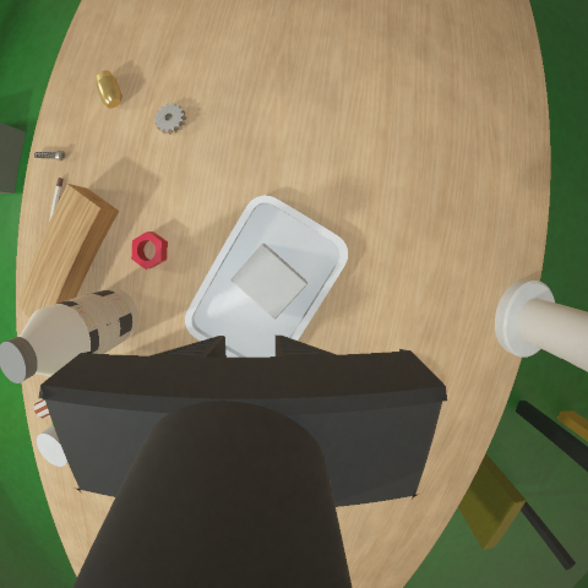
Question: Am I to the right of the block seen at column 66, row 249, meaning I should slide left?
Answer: Yes.

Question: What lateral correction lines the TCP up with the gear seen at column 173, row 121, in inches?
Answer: 3.4 inches to the left.

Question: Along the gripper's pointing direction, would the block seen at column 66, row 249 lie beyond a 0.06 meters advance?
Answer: Yes.

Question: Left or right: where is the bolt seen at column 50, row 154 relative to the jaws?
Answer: Left.

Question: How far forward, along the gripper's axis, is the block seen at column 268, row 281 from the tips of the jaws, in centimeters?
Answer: 13.4 centimeters.

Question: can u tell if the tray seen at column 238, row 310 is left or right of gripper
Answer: Left.

